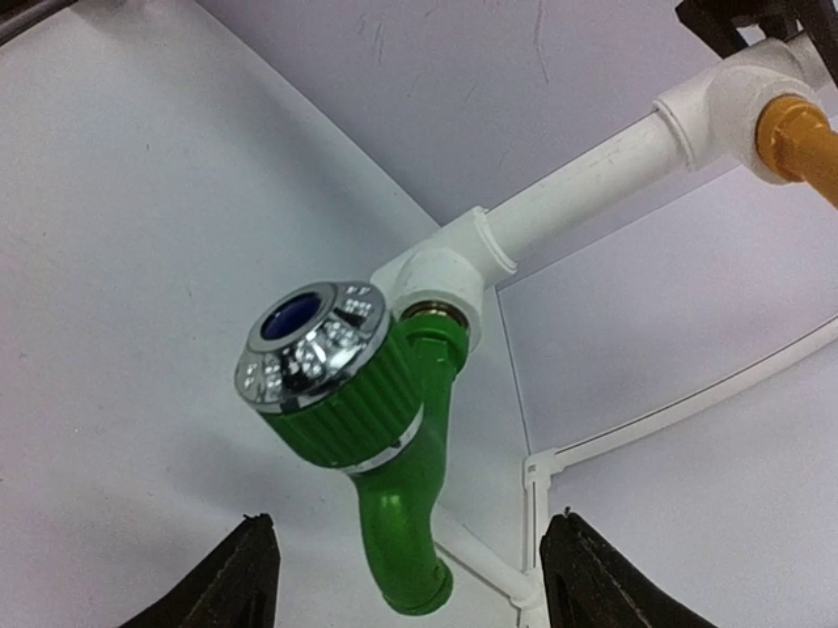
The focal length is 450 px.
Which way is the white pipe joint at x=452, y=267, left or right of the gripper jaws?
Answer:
right
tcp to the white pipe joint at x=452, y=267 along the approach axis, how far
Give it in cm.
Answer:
about 11 centimeters
